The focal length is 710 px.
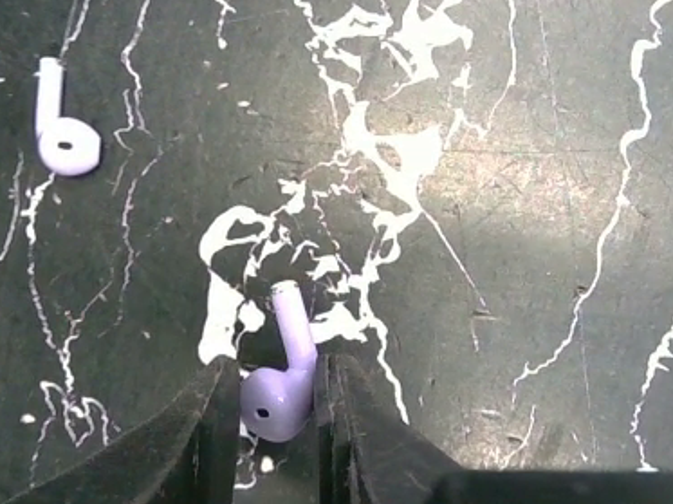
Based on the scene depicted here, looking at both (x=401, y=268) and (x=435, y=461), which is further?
(x=401, y=268)

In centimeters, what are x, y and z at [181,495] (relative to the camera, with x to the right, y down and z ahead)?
(-1.7, 2.7, 7.7)

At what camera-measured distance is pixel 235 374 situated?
0.450 ft

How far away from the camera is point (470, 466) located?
0.660ft

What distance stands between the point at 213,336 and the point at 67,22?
9.8 centimetres

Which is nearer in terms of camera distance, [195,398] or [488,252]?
[195,398]

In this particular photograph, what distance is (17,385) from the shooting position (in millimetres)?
205

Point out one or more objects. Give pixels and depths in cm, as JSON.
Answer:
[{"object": "purple earbud", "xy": [276, 400], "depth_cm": 13.9}]

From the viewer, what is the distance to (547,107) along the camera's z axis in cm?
19.8

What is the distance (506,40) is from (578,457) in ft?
0.39

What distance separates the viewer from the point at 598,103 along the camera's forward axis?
19.8 cm

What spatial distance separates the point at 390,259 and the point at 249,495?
0.08 metres

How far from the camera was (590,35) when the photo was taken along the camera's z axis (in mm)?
197

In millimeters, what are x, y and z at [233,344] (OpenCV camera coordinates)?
(-30, 26, 202)

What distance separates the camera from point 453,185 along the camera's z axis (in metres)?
0.20

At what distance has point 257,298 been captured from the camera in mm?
202

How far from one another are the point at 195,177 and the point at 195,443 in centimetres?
12.1
